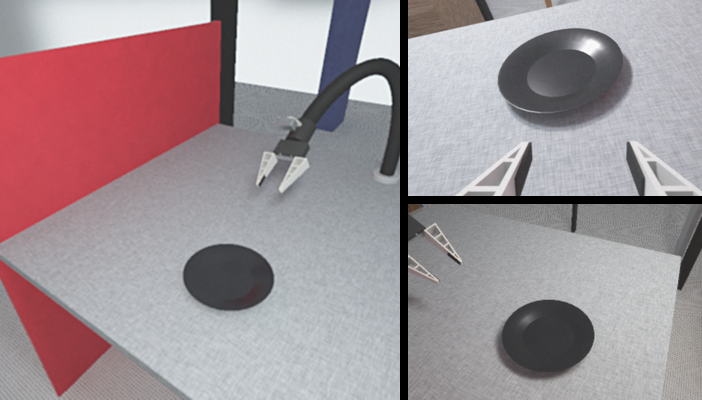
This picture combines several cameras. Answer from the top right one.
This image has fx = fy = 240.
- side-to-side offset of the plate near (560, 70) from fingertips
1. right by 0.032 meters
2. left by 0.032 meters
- 2.
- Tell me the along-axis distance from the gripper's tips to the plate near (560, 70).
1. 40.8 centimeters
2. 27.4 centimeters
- 2.
